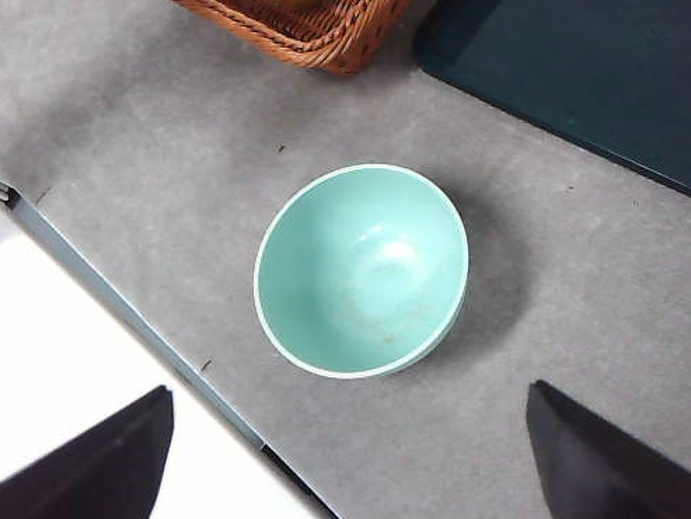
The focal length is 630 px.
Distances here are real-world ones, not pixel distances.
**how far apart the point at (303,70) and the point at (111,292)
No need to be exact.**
~21 centimetres

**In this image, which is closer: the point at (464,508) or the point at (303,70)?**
The point at (464,508)

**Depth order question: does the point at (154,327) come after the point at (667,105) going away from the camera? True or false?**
True

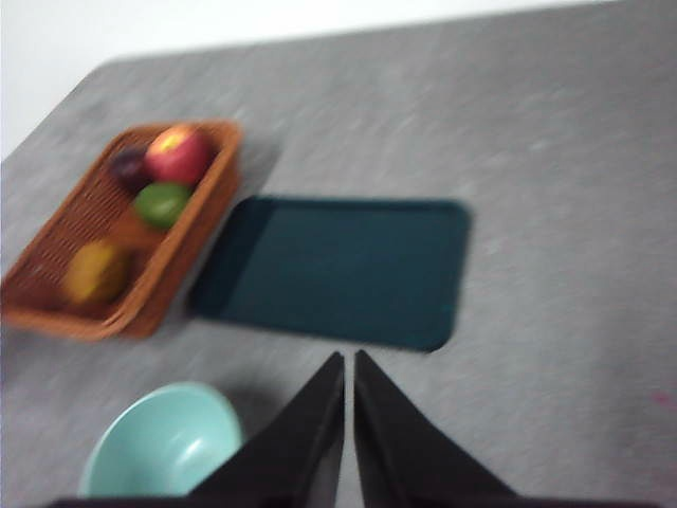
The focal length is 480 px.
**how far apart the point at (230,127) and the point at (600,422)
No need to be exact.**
~45 centimetres

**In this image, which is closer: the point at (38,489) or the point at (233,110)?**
The point at (38,489)

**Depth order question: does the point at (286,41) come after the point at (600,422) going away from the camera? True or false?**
True

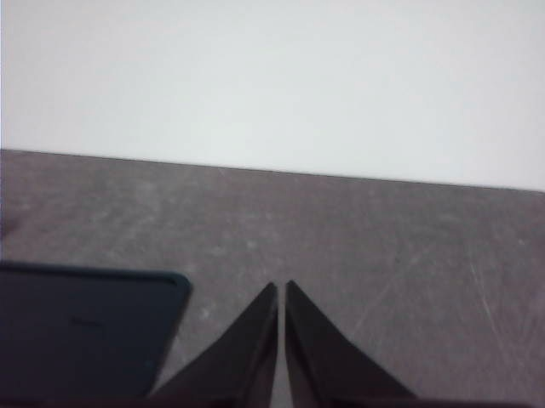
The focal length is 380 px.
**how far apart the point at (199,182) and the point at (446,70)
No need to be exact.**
~45 centimetres

